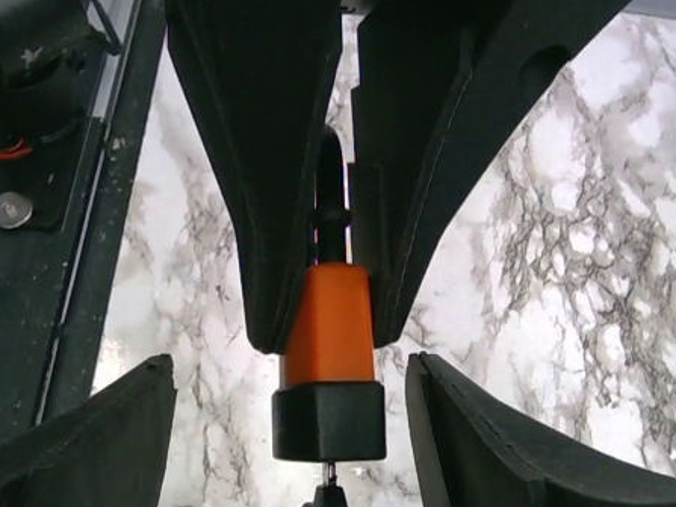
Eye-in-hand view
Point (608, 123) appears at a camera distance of 56 cm.
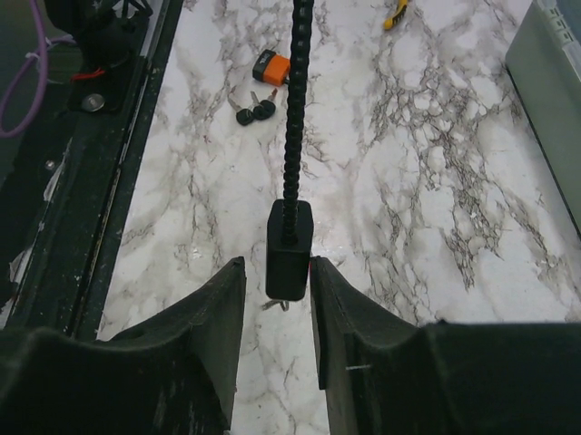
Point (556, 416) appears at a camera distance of 3 cm.
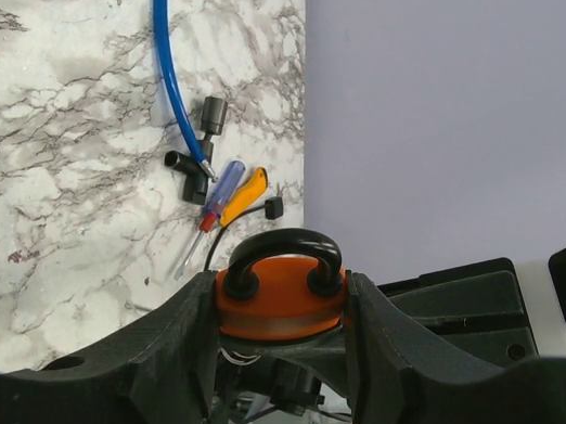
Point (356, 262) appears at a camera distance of 88 cm.
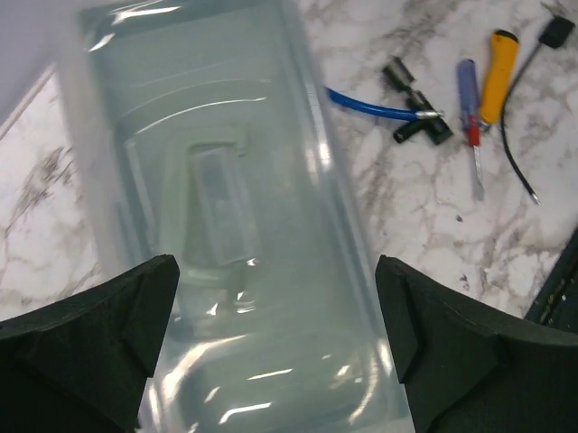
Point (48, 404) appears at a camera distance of 7 cm.
